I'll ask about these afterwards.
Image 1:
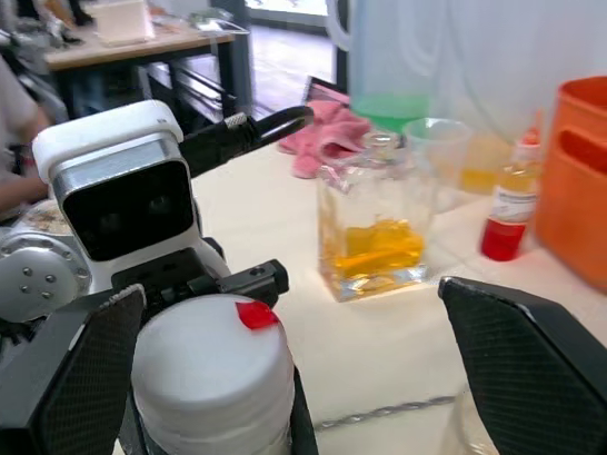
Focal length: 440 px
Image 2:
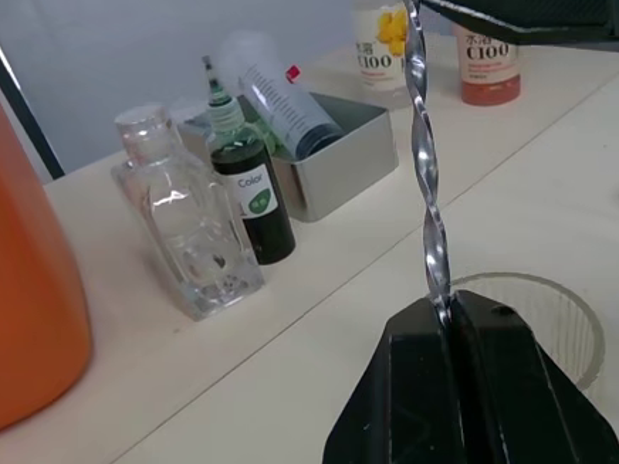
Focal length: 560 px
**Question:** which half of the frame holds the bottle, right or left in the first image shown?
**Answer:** Right

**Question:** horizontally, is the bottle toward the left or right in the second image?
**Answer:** Left

